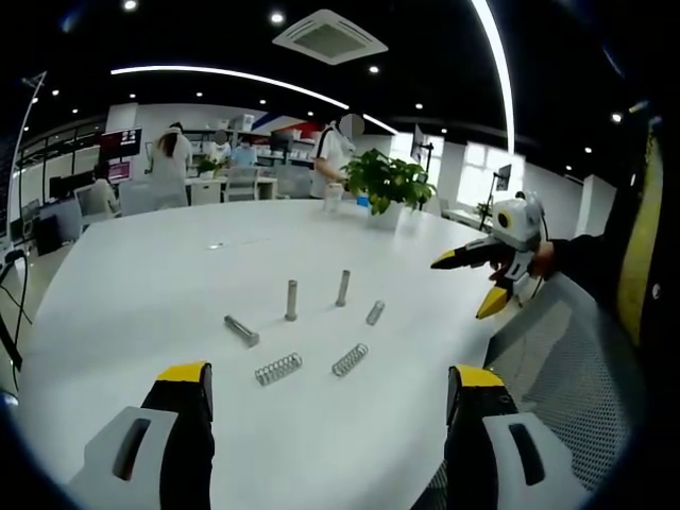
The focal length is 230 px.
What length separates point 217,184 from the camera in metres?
2.473

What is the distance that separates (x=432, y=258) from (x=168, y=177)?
1488 mm

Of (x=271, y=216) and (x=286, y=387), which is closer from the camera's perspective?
(x=286, y=387)

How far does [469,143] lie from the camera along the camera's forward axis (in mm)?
4181

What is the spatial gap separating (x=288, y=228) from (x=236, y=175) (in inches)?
96.19

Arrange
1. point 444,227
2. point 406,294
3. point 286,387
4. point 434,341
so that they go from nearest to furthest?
point 286,387
point 434,341
point 406,294
point 444,227

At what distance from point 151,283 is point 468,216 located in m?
3.854

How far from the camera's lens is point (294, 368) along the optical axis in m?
0.224

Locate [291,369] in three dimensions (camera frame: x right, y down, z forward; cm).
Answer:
(-4.7, 11.3, 22.1)

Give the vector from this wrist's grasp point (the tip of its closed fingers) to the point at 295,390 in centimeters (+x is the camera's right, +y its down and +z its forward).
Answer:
(-4.2, 6.7, 8.1)

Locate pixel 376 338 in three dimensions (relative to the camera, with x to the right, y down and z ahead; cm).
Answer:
(5.7, 10.0, 29.0)

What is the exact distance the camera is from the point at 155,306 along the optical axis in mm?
256

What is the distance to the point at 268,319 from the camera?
0.294 metres

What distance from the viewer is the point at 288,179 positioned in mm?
2904

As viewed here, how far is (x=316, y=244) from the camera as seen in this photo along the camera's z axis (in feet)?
2.012

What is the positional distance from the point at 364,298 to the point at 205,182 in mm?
2826

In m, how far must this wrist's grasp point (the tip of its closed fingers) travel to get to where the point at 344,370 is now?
0.128

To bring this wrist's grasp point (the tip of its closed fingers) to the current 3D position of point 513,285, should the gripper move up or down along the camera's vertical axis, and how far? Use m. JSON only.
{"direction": "up", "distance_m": 0.033}

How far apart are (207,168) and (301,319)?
3.494m

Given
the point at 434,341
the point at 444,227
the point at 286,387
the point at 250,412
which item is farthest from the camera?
the point at 444,227

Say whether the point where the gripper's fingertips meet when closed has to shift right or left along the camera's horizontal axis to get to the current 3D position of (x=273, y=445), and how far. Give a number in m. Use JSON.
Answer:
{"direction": "left", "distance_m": 0.054}

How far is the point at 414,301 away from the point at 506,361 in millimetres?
206

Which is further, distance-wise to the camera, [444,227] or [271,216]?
[444,227]

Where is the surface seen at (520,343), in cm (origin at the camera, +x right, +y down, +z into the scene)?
(28.8, 12.3, 24.4)

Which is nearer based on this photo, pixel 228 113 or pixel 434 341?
pixel 434 341

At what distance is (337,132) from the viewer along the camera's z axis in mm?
1587

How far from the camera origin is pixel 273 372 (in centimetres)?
21.2
